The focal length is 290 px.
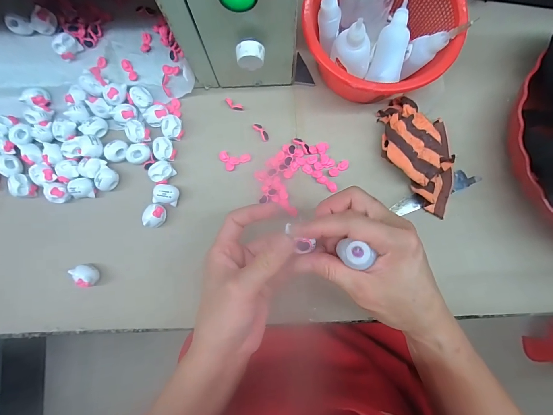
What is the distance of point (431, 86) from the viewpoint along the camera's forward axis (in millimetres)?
331

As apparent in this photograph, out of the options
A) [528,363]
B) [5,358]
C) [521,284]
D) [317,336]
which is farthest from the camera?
[528,363]

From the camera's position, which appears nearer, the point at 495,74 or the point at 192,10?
the point at 192,10

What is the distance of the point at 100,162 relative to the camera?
0.321 meters

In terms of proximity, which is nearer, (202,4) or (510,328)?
(202,4)

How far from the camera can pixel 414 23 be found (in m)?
0.320

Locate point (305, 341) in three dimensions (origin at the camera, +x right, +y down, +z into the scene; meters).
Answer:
(0.031, 0.139, 0.307)

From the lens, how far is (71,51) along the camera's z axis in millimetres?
321

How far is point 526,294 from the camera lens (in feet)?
1.124

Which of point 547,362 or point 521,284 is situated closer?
point 521,284

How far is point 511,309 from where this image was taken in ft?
1.164

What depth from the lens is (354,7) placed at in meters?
0.286

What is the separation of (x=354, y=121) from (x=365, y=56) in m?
0.073

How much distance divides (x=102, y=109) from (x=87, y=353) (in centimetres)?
105.4

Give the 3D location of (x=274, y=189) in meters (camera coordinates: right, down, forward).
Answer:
(-0.002, -0.019, 0.323)

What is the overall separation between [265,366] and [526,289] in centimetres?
31.1

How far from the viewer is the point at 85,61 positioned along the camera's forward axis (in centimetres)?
33.3

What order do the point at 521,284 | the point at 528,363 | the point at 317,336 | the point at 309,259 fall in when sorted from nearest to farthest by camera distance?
the point at 309,259 → the point at 317,336 → the point at 521,284 → the point at 528,363

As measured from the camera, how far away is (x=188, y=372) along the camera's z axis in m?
0.225

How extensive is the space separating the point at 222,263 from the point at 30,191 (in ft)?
0.812

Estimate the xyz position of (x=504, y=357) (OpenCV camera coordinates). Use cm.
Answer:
(79.1, 52.1, 102.5)

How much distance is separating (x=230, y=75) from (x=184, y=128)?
0.257ft

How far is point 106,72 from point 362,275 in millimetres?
343
